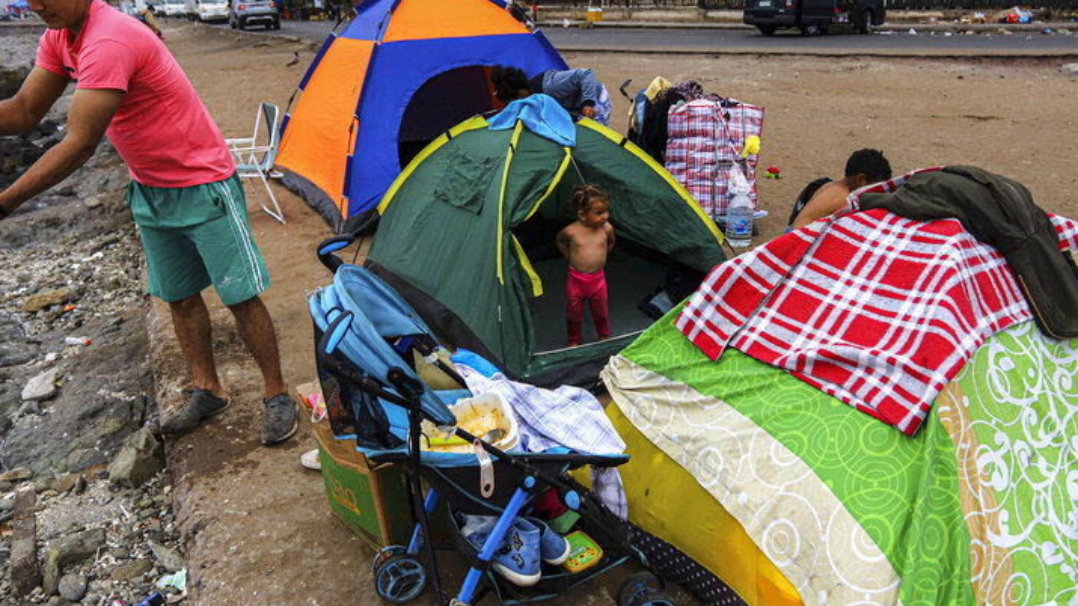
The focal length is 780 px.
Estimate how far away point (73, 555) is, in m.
3.59
